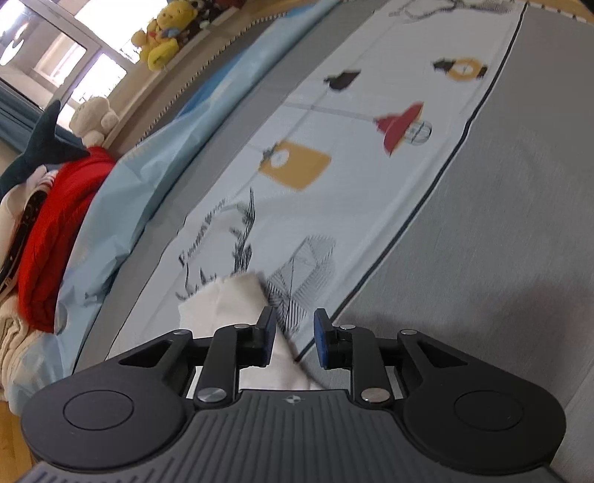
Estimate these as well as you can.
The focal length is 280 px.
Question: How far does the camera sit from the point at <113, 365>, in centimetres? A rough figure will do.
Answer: 6 centimetres from the camera.

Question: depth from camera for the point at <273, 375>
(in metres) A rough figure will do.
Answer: 0.23 metres or so.

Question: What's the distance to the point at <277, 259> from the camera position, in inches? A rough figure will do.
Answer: Close to 12 inches.

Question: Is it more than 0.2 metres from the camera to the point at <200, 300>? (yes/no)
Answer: Yes.

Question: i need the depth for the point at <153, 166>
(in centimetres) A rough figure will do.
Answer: Estimated at 53 centimetres.

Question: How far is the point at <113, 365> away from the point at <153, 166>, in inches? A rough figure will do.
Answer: Somewhere around 23 inches.

